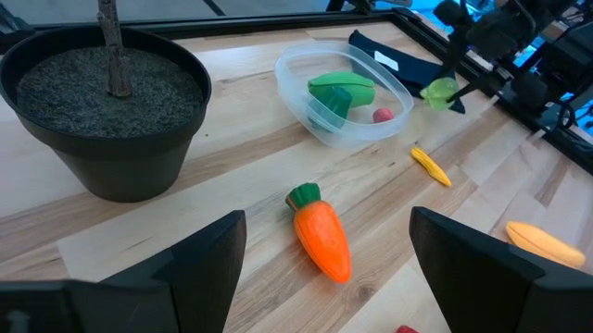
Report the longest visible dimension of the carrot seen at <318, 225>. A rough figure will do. about 9 cm
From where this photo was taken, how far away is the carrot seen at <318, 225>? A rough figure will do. about 26 cm
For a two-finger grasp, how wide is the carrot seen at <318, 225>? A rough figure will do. about 4 cm
